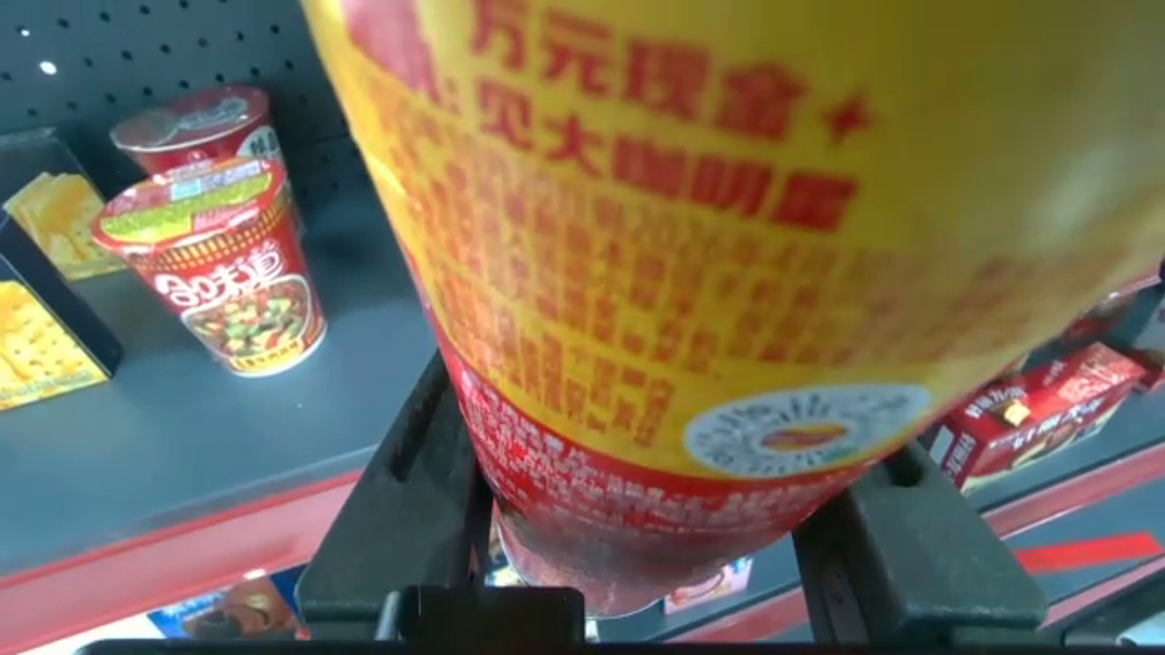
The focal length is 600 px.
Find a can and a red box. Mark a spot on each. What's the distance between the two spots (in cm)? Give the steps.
Can: at (201, 224), depth ~ 29.0 cm
Red box: at (1069, 393), depth ~ 67.4 cm
Offset across the image ~ 76.0 cm
Depth offset = 67.4 - 29.0 = 38.4 cm
Straight-line distance = sqrt(offset across the image**2 + depth offset**2) = sqrt(76.0**2 + 38.4**2) = 85.2 cm
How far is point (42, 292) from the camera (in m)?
0.322
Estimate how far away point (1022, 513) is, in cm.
70.8
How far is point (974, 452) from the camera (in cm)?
65.2
